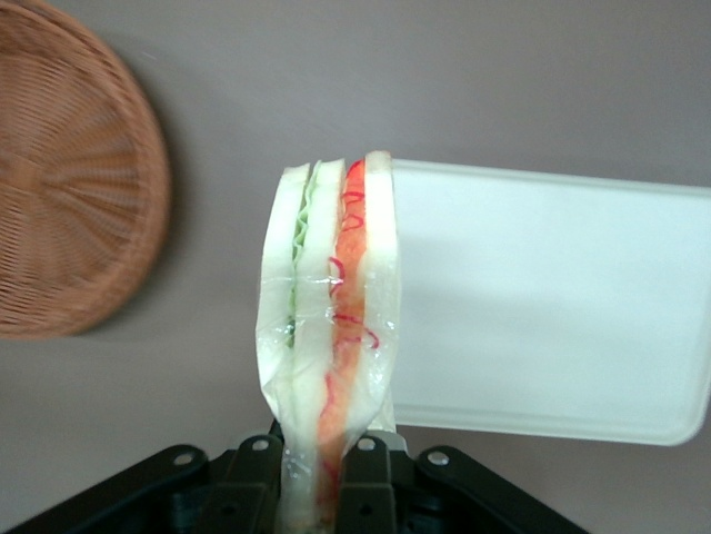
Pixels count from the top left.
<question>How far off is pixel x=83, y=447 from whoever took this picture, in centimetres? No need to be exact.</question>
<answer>Roughly 47 centimetres from the viewpoint.</answer>
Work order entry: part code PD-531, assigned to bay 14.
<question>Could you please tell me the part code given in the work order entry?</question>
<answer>PD-531</answer>
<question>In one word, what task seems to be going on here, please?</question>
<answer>Grasping</answer>
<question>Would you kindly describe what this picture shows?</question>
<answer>A black gripper holds a sandwich in clear wrapping above a grey surface, with a white rectangular tray to the right and a round brown wicker item at the upper left.</answer>
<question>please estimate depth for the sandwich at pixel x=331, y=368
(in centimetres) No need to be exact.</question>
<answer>Looks like 13 centimetres.</answer>
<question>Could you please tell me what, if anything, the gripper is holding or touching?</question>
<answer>A wrapped sandwich</answer>
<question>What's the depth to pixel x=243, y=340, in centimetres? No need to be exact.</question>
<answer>I'd say 44 centimetres.</answer>
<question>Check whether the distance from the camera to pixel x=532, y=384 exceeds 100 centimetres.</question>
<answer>No.</answer>
